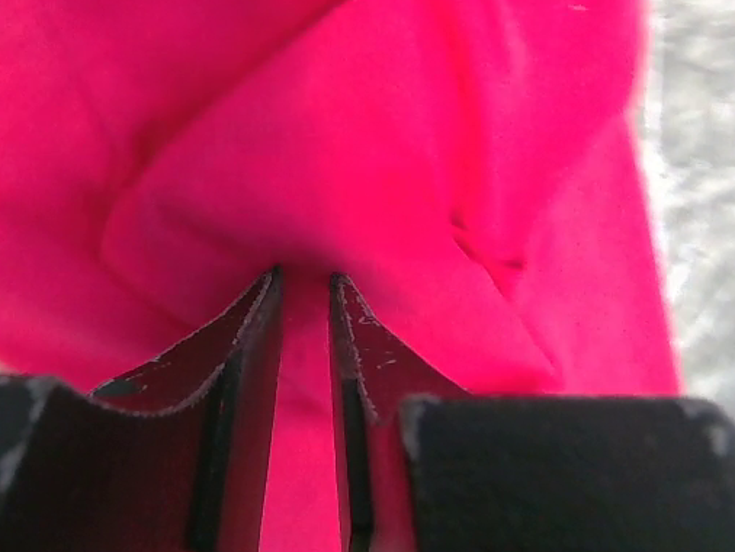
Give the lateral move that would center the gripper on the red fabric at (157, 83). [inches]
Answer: Left by 1.4 in.
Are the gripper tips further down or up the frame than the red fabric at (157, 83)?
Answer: Down.
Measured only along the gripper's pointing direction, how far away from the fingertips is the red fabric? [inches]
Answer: 1.2 in.
